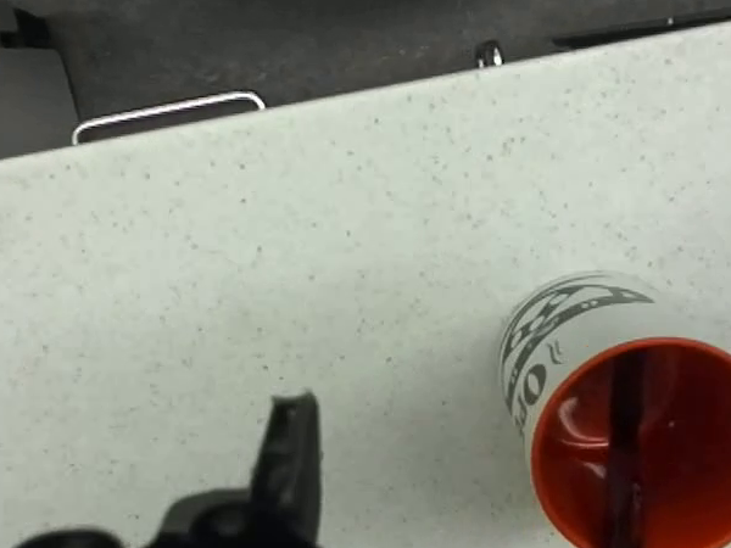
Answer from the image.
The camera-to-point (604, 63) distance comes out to 35.9cm.
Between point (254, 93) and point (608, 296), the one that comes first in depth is point (608, 296).
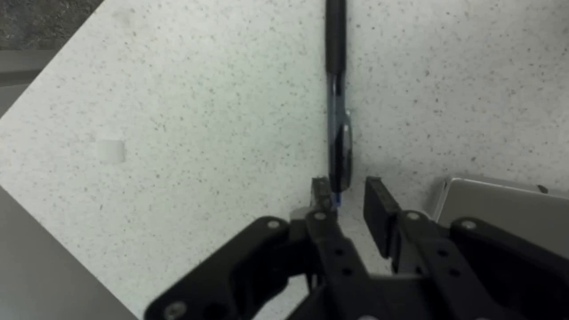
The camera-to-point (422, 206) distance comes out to 21.3cm.
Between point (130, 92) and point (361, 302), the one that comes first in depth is point (361, 302).
